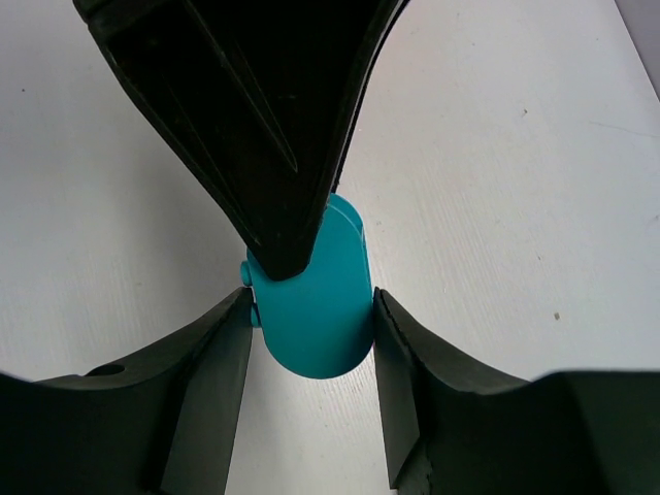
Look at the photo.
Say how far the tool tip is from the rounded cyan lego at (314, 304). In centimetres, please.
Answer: 1.4 cm
